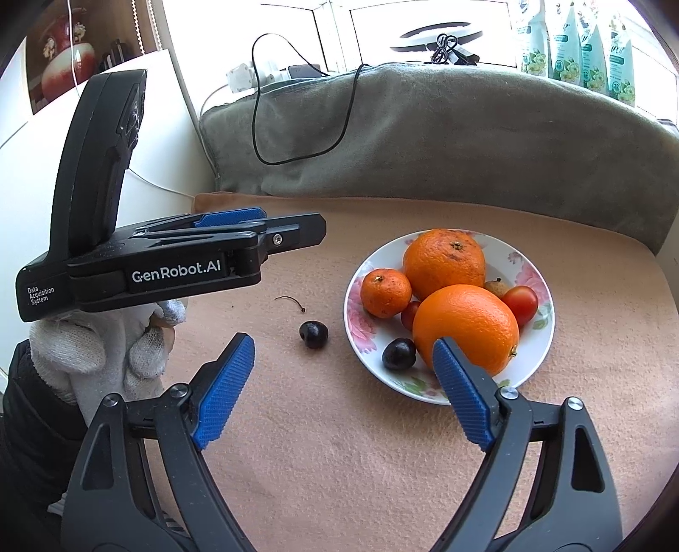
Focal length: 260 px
<question>The surface at (283,390) closer than the surface at (526,309)? Format: JSON</question>
<answer>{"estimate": false}</answer>
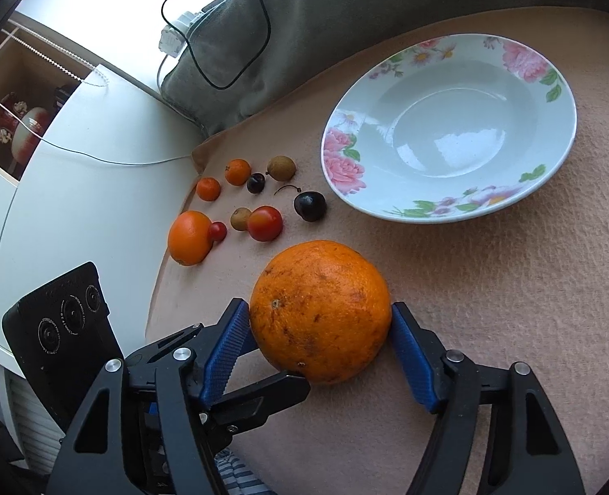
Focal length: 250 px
<question>The surface at (242,424) closer than the surface at (282,450)? Format: JSON</question>
<answer>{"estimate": true}</answer>
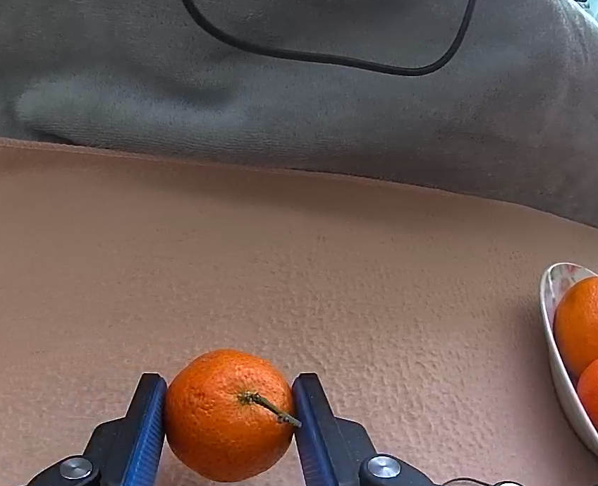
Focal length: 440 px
<question>The surface at (224,401) closer than the surface at (300,154)? Format: JSON</question>
<answer>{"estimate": true}</answer>
